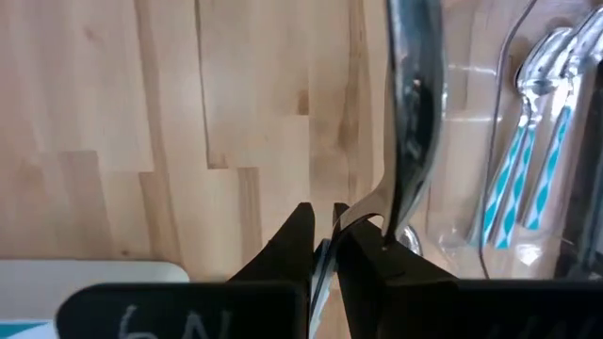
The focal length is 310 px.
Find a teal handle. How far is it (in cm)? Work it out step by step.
Position in the image: (503, 238)
Opposite edges: (500, 248), (534, 127)
Span in the image = sqrt((534 - 500)^2 + (248 - 127)^2) = 126 px
Actual span ≈ 11.9 cm
Distance from the camera = focal length * actual span / span in the image = 310 * 11.9 / 126 = 29.3 cm
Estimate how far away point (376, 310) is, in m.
0.065
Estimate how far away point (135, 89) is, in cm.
24.1
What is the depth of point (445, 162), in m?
0.285
